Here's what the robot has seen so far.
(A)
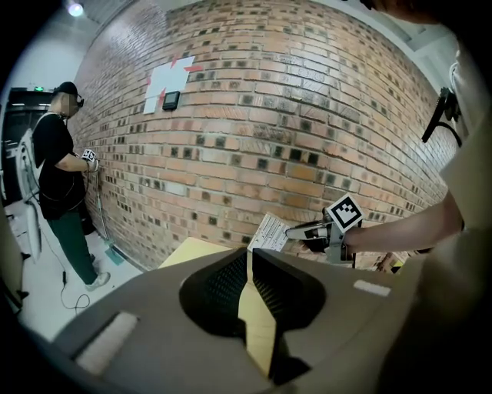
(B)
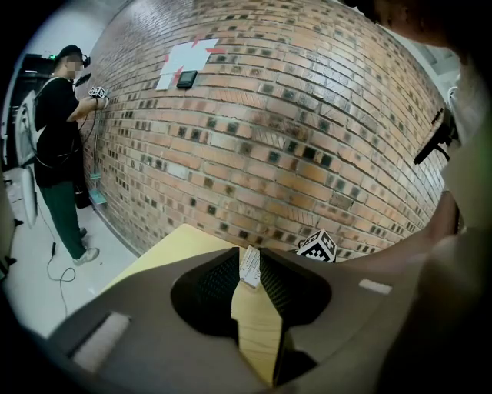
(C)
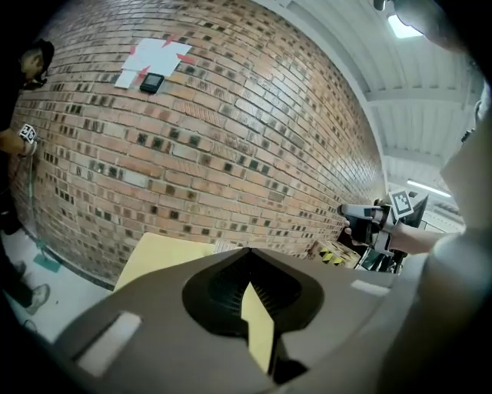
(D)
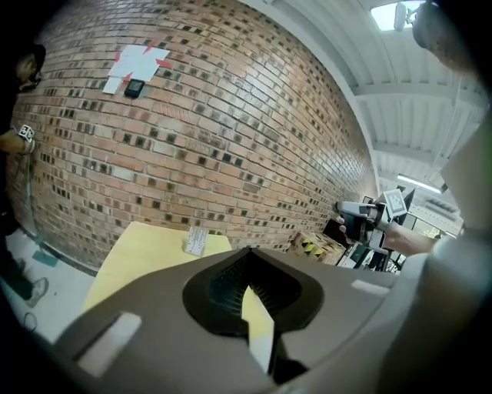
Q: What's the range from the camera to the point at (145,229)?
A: From the viewpoint of this photo, the point at (145,229) is 0.498 meters away.
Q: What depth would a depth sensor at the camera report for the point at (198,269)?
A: The camera sees the point at (198,269) at a depth of 0.064 meters.
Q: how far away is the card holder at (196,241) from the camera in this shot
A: The image puts the card holder at (196,241) at a depth of 0.507 meters.
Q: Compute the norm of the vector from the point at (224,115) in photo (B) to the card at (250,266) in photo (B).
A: In the real scene, the point at (224,115) in photo (B) and the card at (250,266) in photo (B) are separated by 0.559 meters, point to point.
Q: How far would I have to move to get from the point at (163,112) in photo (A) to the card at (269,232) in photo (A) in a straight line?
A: The estimated distance from the card at (269,232) in photo (A) to the point at (163,112) in photo (A) is 0.706 meters.
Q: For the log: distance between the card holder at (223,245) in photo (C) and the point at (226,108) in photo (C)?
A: The distance from the card holder at (223,245) in photo (C) to the point at (226,108) in photo (C) is 0.608 meters.
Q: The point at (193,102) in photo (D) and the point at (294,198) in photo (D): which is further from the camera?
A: Checking the point at (193,102) in photo (D) against the point at (294,198) in photo (D), the farther from the camera turns out to be the point at (294,198) in photo (D).
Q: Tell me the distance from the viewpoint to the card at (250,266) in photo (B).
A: The depth of the card at (250,266) in photo (B) is 0.354 meters.
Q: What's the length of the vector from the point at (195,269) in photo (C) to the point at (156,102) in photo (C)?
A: The vector from the point at (195,269) in photo (C) to the point at (156,102) in photo (C) has a length of 0.620 meters.
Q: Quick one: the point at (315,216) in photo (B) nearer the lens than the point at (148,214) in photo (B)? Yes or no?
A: yes
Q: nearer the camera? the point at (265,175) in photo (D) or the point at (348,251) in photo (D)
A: Comparing the point at (265,175) in photo (D) and the point at (348,251) in photo (D), the smaller distance from the camera belongs to the point at (265,175) in photo (D).
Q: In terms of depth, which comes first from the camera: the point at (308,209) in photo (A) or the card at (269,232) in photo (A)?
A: Between the point at (308,209) in photo (A) and the card at (269,232) in photo (A), the one that comes first in depth is the card at (269,232) in photo (A).
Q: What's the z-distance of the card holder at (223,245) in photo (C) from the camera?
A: Seen from the camera, the card holder at (223,245) in photo (C) lies at a depth of 0.464 meters.
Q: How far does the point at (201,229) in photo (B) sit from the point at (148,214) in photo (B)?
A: The distance separating the point at (148,214) in photo (B) and the point at (201,229) in photo (B) is roughly 0.407 meters.
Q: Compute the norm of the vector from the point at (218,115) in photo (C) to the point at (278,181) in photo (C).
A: The distance separating the point at (218,115) in photo (C) and the point at (278,181) in photo (C) is roughly 0.472 meters.
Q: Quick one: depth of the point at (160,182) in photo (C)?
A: The estimated depth of the point at (160,182) in photo (C) from the camera is 0.444 meters.
